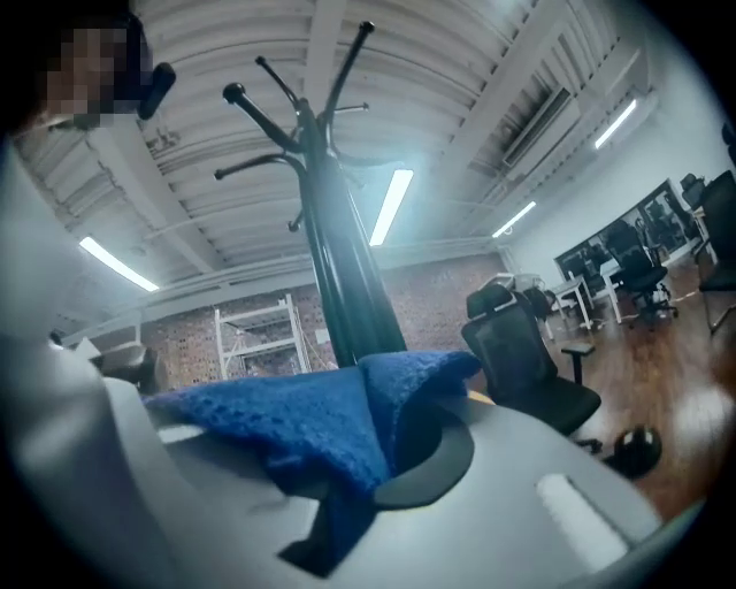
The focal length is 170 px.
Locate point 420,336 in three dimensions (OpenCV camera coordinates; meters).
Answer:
(0.888, 0.843, 3.034)

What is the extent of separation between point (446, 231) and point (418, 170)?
7.068 feet

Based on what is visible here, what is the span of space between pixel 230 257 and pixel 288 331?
1.569m

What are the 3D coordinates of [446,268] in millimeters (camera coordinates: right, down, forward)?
(1747, -502, 3825)

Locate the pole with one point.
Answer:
[346,283]

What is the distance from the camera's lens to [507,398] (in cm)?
79.4

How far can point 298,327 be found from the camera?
2521 mm

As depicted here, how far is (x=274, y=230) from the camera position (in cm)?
225.6

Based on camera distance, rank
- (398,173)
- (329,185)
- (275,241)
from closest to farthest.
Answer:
(329,185) → (398,173) → (275,241)

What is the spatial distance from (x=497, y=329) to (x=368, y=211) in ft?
7.601

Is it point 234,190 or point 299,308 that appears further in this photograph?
point 299,308

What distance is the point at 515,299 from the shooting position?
3.429 feet

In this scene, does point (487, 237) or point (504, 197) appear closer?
point (504, 197)

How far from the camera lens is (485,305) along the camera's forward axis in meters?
1.144

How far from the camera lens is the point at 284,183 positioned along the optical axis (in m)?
1.655

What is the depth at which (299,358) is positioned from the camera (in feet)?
6.044

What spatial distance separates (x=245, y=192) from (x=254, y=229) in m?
0.644

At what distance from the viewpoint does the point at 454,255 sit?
12.961 feet

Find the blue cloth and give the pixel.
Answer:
(303, 423)
